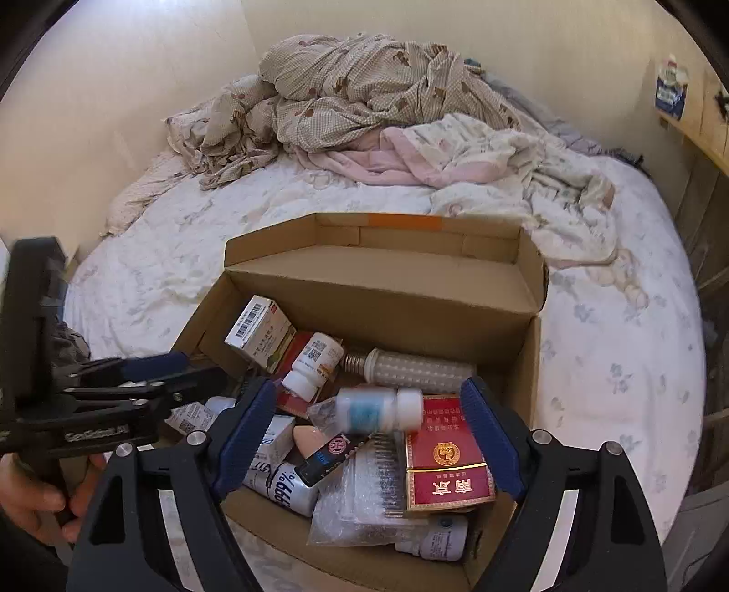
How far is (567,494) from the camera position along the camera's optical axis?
0.483 feet

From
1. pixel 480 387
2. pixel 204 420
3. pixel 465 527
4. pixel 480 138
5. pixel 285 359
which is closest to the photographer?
pixel 480 387

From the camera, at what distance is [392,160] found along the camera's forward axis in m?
0.525

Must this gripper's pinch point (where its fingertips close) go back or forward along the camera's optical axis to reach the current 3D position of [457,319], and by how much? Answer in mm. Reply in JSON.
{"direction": "forward", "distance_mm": 63}

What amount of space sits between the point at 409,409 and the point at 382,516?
0.248ft

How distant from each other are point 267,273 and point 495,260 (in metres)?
0.226

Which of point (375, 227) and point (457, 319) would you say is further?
point (375, 227)

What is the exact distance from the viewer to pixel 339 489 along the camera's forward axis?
0.163 meters

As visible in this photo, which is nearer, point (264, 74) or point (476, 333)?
point (476, 333)

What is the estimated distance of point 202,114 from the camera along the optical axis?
872mm

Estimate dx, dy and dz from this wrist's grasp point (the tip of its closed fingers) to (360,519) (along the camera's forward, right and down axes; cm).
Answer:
(1.0, -0.4, 9.7)

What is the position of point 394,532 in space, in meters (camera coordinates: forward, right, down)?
(0.140, 0.020, 0.149)

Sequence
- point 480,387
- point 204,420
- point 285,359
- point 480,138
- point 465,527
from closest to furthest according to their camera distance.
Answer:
point 480,387, point 465,527, point 204,420, point 285,359, point 480,138

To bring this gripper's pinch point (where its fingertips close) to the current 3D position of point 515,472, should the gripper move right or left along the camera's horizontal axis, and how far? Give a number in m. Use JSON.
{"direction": "right", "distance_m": 0.041}

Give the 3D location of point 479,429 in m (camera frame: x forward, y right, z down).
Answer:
(0.088, 0.041, 0.044)

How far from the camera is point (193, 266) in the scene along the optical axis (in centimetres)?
47.2

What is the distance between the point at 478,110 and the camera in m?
0.499

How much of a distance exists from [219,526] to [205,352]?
0.236m

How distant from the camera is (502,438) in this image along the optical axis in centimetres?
7.2

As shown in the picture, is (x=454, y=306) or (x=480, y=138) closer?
(x=454, y=306)

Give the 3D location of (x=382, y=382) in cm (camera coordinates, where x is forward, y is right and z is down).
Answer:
(22.8, 1.4, 6.3)

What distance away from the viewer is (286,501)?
17.7 cm

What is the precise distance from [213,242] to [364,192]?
32.5cm

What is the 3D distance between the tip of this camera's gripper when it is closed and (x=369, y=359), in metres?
0.104

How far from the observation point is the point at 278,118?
2.266 ft

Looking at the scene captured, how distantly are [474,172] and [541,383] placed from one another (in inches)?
13.73

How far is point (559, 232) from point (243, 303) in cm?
40.7
